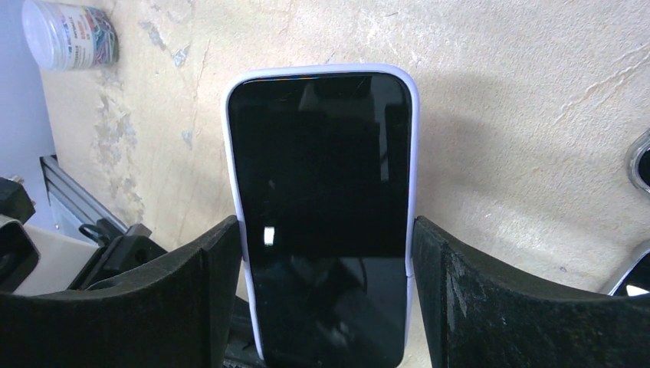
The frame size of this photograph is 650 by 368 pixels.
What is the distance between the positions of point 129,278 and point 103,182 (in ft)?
1.482

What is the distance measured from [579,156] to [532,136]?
0.020 meters

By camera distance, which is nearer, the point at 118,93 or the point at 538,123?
the point at 538,123

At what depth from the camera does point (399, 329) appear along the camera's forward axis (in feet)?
0.474

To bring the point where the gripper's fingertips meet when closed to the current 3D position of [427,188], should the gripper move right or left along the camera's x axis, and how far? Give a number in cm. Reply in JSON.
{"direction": "right", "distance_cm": 5.6}

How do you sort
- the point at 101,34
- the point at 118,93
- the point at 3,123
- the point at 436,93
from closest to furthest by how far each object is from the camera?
the point at 436,93
the point at 101,34
the point at 118,93
the point at 3,123

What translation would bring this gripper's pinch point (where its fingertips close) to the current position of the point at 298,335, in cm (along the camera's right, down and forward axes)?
(-1.3, 5.1, 0.1)

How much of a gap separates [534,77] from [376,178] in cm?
8.7

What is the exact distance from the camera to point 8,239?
13.7 cm

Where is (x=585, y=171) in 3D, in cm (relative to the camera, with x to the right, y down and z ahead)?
(11.2, -0.8, 14.5)

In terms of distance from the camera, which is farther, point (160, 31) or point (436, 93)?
point (160, 31)

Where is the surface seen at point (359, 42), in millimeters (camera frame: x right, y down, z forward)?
(16, -82, 186)

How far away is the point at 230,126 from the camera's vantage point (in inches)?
4.86

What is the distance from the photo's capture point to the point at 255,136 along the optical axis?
123 mm

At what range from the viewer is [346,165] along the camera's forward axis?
125 millimetres

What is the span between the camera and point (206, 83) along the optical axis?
0.269 metres

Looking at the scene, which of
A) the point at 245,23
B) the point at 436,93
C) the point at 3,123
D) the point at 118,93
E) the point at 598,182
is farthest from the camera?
the point at 3,123

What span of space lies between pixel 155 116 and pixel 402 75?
29.3 centimetres

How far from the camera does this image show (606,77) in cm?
13.2

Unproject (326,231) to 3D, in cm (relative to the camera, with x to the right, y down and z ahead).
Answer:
(-0.2, 1.7, 13.4)

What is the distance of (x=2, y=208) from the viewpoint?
129mm

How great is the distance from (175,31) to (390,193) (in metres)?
0.247

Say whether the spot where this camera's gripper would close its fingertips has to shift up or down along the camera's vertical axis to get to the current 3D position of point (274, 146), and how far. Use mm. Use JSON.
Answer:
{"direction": "up", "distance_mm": 31}

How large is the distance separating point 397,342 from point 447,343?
1.91 inches

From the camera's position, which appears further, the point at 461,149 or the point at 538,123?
the point at 461,149

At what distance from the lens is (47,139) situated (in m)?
0.540

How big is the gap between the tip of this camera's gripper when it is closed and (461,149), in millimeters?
81
